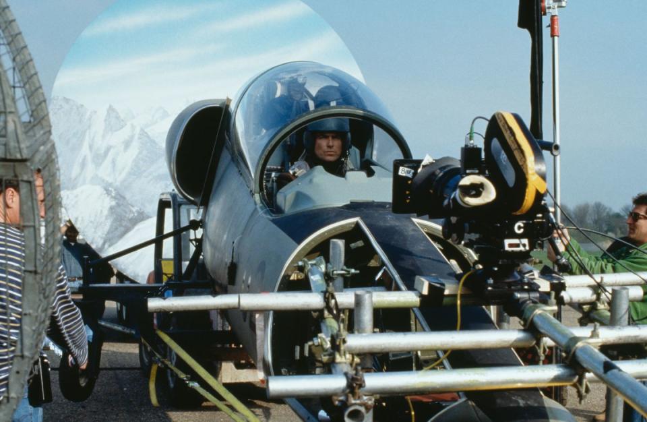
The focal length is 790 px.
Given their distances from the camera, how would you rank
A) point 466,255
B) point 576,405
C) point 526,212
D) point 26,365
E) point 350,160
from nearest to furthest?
point 26,365 < point 526,212 < point 466,255 < point 350,160 < point 576,405

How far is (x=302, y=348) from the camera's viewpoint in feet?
13.5

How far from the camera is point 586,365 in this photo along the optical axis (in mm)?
2385

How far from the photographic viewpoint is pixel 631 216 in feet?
18.7

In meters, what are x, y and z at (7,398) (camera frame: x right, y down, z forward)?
(-0.83, 0.49, 2.07)

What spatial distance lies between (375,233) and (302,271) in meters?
0.42

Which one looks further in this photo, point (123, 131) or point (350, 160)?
point (123, 131)

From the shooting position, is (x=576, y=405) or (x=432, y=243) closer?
(x=432, y=243)

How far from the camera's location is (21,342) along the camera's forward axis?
203cm

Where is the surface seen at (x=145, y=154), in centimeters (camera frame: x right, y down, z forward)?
(-215, -69, 960)

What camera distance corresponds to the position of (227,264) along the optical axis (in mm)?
5160

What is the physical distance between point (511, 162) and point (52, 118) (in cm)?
772

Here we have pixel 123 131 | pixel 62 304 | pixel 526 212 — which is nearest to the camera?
pixel 526 212

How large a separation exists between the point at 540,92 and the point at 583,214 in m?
7.58

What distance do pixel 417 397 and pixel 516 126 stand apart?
1622 mm

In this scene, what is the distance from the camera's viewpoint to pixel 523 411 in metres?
2.85

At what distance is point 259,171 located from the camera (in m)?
5.09

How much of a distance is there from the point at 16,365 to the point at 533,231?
182 centimetres

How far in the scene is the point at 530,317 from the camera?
2762 millimetres

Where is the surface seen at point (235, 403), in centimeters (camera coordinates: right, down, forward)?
(-38, 83, 342)

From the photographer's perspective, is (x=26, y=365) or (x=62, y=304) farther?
(x=62, y=304)

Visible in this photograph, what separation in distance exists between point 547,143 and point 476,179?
51 cm

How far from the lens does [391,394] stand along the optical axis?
7.96ft
